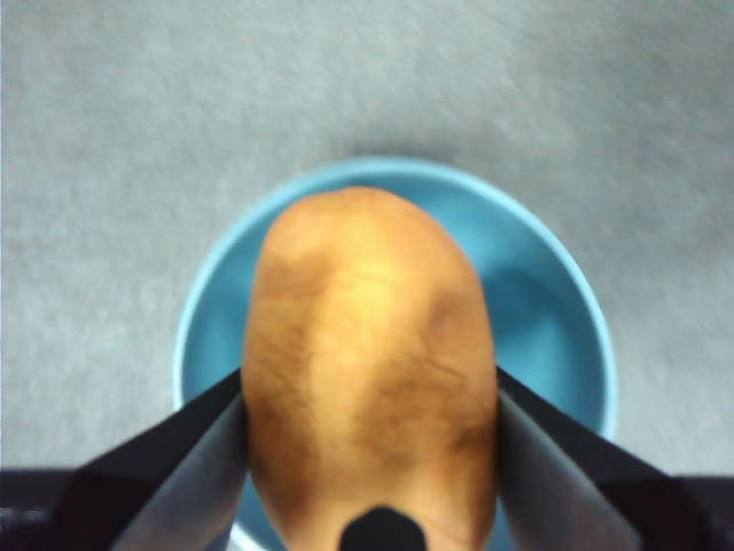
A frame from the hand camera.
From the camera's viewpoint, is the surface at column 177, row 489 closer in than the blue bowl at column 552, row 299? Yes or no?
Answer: yes
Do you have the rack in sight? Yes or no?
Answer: no
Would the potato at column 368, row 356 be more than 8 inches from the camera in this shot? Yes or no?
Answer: no
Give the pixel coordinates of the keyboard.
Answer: I can't find the keyboard in this picture.
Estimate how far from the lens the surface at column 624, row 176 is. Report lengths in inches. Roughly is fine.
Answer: 7 inches
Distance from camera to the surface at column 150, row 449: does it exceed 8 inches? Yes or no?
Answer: no
